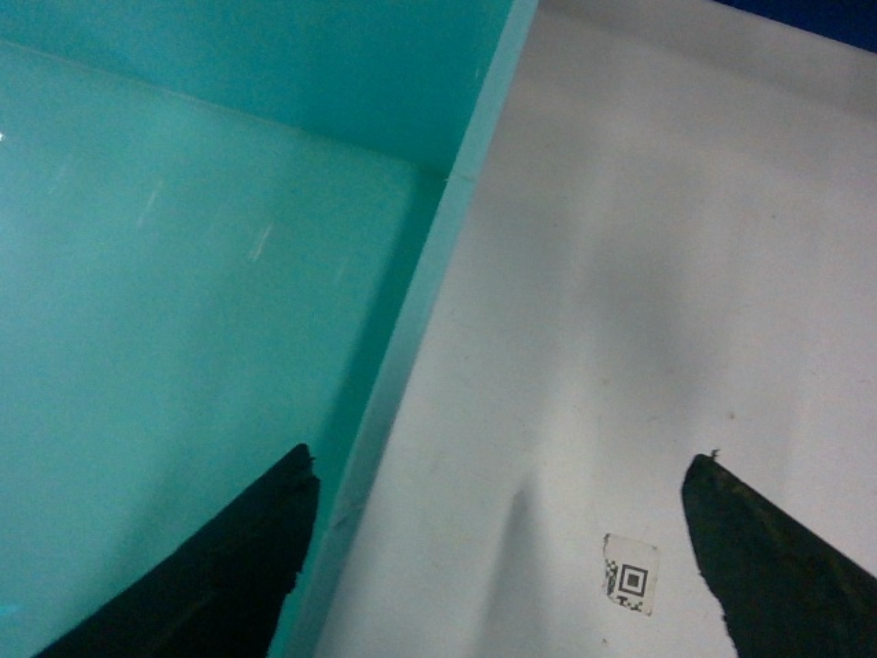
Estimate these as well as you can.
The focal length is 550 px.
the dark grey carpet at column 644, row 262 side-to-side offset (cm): not in this picture
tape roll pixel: no tape roll visible
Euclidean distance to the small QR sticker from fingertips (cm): 8.8
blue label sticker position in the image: no blue label sticker in view
